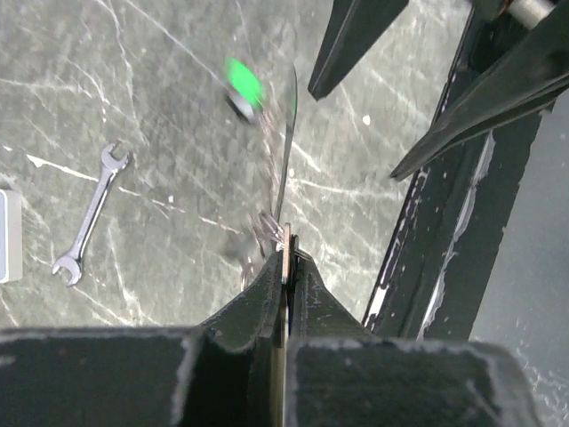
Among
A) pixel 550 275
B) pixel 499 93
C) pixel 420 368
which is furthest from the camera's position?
pixel 550 275

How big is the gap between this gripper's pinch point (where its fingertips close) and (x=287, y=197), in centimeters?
29.8

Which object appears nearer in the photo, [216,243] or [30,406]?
[30,406]

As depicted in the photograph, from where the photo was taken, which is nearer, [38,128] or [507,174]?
[507,174]

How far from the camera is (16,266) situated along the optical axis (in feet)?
1.487

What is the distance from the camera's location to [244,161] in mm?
450

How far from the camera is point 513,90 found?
0.398 feet

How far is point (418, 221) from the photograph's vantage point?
434 millimetres

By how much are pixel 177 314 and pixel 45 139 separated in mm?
256

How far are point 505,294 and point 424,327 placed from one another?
4.01 inches

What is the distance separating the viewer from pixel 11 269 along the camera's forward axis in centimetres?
44.6

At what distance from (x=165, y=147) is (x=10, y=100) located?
192mm

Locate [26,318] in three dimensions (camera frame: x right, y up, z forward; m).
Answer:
(-0.296, -0.120, 0.459)

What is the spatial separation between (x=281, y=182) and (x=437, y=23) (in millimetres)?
265

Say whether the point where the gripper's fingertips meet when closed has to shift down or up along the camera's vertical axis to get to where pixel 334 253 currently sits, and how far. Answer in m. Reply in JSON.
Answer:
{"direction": "down", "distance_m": 0.028}

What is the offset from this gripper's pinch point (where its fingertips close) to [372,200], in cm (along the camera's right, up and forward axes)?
(9.8, 3.3, 29.0)

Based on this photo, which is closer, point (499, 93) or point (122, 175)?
point (499, 93)

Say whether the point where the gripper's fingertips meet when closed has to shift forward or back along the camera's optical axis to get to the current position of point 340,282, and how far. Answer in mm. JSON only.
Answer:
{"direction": "forward", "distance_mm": 289}

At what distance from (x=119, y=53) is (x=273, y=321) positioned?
1.557ft

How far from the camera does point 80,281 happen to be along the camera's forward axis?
0.456 m

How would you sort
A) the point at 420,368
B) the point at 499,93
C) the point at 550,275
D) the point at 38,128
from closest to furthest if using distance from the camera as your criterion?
1. the point at 420,368
2. the point at 499,93
3. the point at 550,275
4. the point at 38,128

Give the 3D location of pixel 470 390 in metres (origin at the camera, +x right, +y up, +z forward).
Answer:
(0.015, -0.014, 0.030)

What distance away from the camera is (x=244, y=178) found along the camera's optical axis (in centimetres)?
44.9

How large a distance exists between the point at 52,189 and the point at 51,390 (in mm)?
500

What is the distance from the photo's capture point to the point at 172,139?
0.456 m

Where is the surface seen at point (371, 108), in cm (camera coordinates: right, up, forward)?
(10.2, 12.3, 44.3)

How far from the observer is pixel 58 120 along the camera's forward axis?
0.465 m
